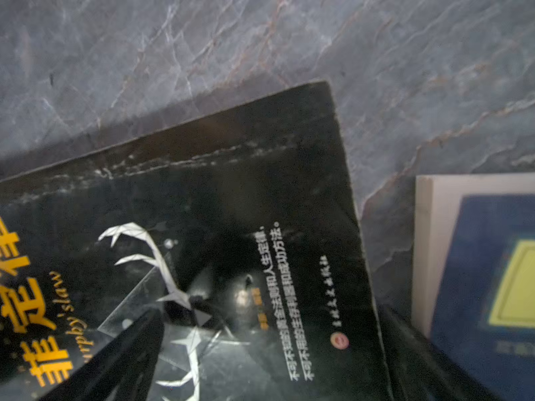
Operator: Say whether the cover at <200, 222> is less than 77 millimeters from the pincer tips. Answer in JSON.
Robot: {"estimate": true}
